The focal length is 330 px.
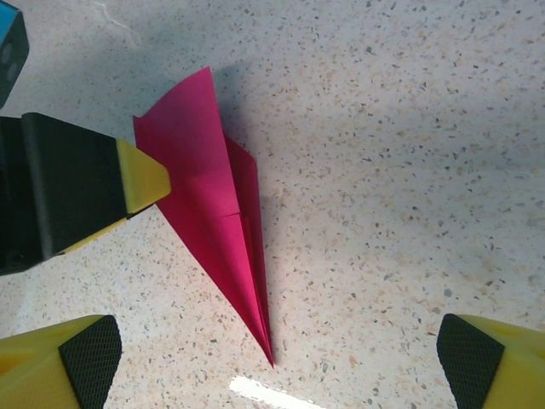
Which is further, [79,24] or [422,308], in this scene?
[79,24]

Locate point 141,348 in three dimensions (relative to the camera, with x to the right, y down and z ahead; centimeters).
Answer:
(-10.3, 10.9, 25.8)

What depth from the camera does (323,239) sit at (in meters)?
0.197

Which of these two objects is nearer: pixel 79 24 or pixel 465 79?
pixel 465 79

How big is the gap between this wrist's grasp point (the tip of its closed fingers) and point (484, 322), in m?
0.052

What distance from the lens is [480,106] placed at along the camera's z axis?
0.165m

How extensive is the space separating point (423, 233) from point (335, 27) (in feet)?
0.465

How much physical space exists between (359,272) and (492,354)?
112mm

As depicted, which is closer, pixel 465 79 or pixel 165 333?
pixel 465 79

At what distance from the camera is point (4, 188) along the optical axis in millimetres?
132

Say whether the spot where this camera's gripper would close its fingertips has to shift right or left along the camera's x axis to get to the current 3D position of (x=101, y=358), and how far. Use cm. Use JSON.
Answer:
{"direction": "left", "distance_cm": 4.6}

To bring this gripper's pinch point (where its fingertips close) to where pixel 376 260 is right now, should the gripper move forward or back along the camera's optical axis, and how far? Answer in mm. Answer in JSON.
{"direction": "forward", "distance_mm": 86}

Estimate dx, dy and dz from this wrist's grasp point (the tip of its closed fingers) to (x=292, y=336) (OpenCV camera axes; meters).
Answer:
(0.010, 0.042, 0.104)

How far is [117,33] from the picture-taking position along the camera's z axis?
34.5 centimetres

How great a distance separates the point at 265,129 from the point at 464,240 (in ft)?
0.457

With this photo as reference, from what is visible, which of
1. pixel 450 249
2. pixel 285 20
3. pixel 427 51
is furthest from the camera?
pixel 285 20

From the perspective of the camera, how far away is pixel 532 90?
0.155 m

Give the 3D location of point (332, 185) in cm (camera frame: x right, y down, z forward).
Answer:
(3.5, -1.3, 19.9)

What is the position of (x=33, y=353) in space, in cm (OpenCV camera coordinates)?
(-5.0, 3.0, 6.8)

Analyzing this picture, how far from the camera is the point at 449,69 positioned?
0.575 feet

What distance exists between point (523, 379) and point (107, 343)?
95 mm

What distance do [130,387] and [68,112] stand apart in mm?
298

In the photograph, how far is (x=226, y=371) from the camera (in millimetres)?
217

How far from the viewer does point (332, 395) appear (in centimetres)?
18.0

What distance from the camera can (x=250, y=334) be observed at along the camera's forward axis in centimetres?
21.2

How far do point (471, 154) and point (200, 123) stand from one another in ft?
0.521

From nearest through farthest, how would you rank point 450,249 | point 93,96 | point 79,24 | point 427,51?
point 450,249, point 427,51, point 93,96, point 79,24
